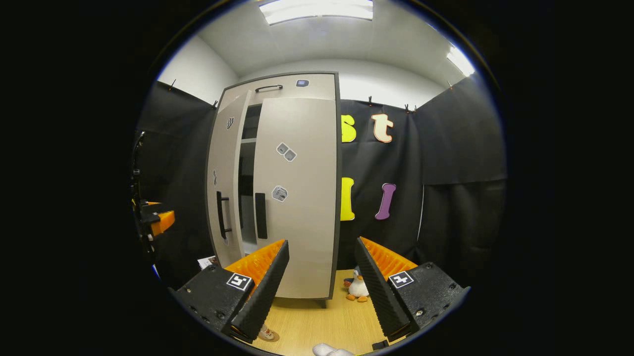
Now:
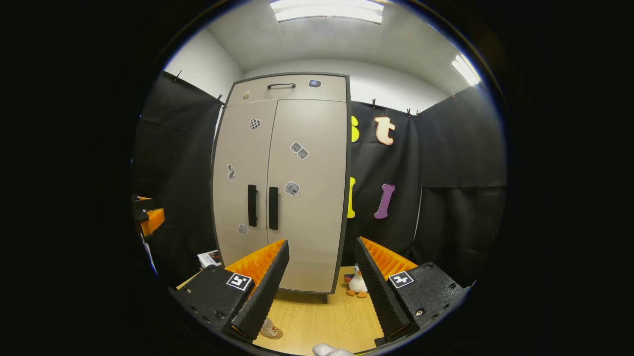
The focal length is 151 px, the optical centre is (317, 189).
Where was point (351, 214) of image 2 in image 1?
[350, 216]
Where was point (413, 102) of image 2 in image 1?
[411, 98]
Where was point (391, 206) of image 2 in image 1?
[393, 206]
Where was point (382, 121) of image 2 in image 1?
[379, 118]
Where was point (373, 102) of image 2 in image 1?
[369, 99]
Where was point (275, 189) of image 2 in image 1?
[262, 195]
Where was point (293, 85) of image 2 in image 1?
[280, 86]
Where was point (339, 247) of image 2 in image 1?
[334, 251]
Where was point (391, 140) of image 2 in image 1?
[390, 138]
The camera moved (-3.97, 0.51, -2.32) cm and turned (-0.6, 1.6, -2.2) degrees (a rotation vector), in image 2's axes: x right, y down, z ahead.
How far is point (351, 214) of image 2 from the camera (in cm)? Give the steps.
In image 1: (350, 216)
Lens distortion: small
With the camera's turn undone = (350, 216) rotated by (0.6, -1.6, 2.2) degrees = (345, 215)
Parallax in x = 345 - 351 = -6 px, too small to triangulate
Estimated depth: about 96.2 cm
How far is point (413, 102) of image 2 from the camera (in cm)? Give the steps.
In image 1: (411, 98)
Lens distortion: too large to triangulate
Estimated depth: about 91.7 cm
